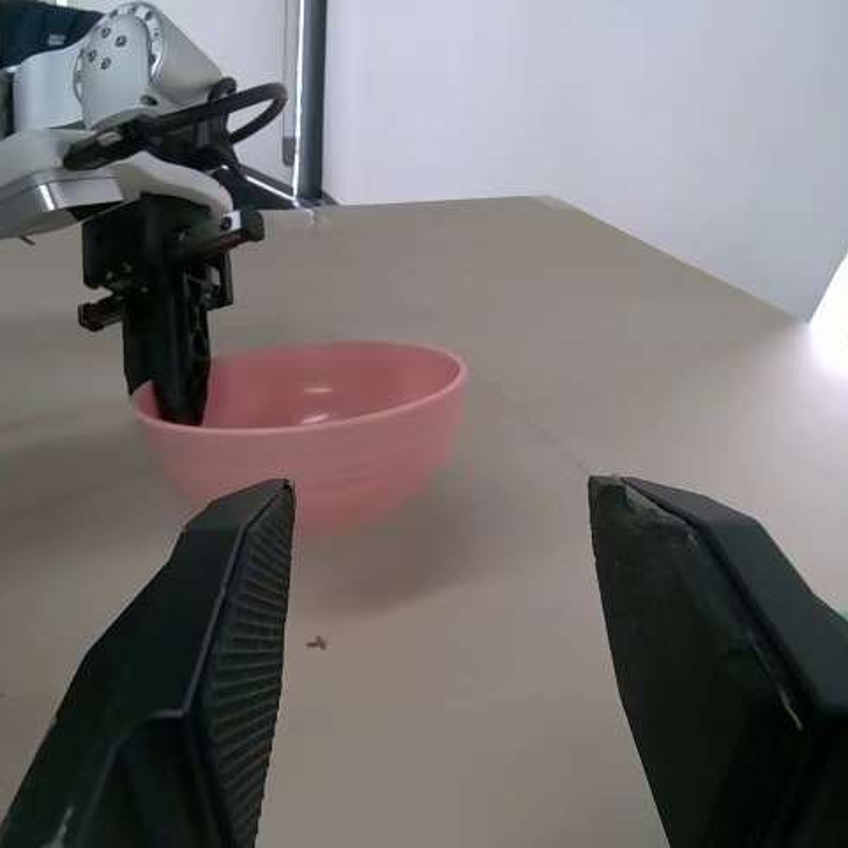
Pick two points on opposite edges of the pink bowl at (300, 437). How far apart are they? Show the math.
Actual size ≈ 12.8 cm
Edge pixels: (149, 437), (453, 437)
Apparent size = 453 − 149 = 304 px
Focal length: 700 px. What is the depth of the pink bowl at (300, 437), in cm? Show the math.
Distance from the camera = focal length × actual size / apparent size = 700 × 12.8 / 304 = 29.5 cm
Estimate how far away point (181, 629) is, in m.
0.06
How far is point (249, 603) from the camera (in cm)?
7.3
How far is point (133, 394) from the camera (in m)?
0.30
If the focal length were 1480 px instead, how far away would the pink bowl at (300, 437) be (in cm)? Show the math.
Distance from the camera = focal length × actual size / apparent size = 1480 × 12.8 / 304 = 62.3 cm
